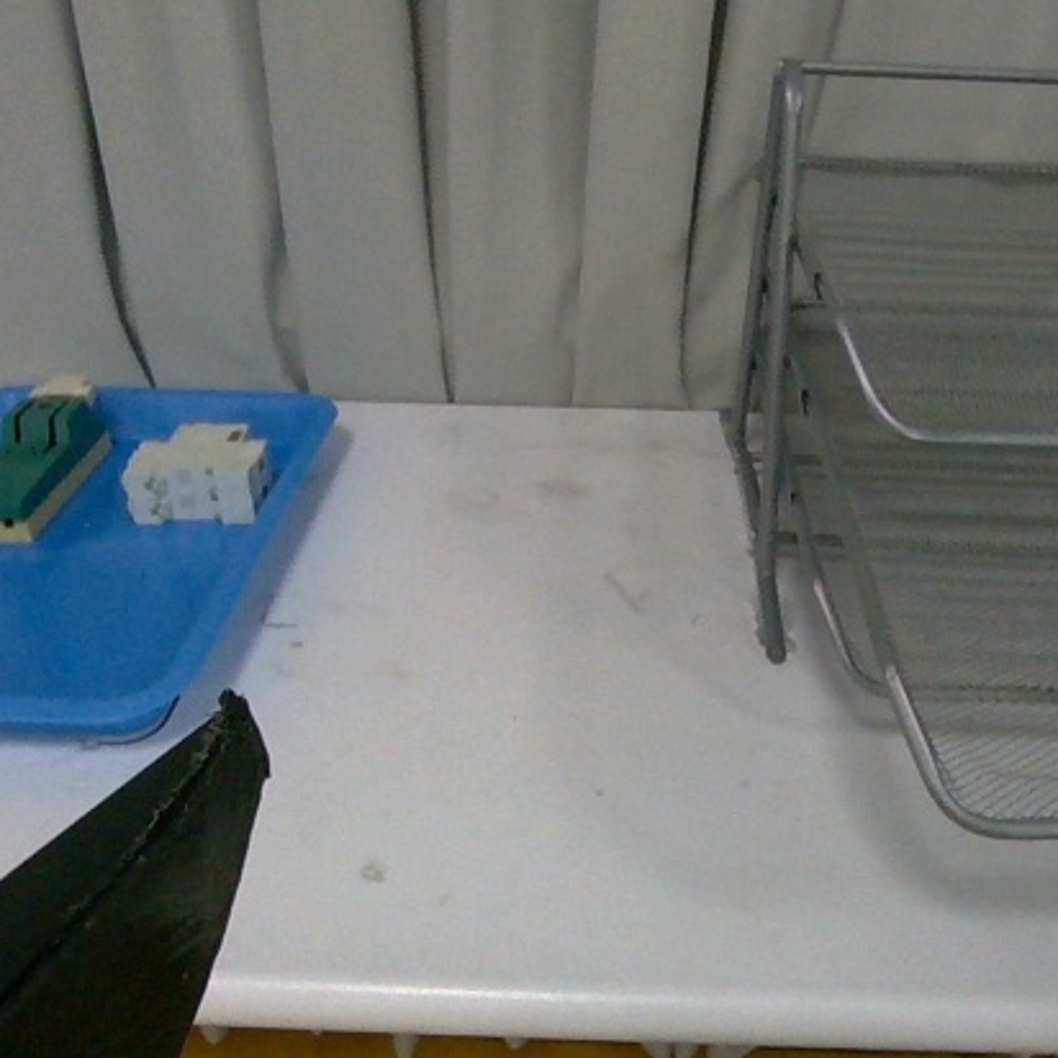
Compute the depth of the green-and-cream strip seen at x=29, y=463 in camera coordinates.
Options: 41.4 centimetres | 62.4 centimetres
62.4 centimetres
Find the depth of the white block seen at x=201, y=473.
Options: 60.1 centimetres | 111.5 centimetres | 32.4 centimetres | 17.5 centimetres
60.1 centimetres
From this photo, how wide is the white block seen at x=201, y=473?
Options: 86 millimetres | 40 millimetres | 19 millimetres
86 millimetres
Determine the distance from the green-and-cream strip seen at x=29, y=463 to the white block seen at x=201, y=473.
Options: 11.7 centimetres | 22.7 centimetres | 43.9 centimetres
11.7 centimetres
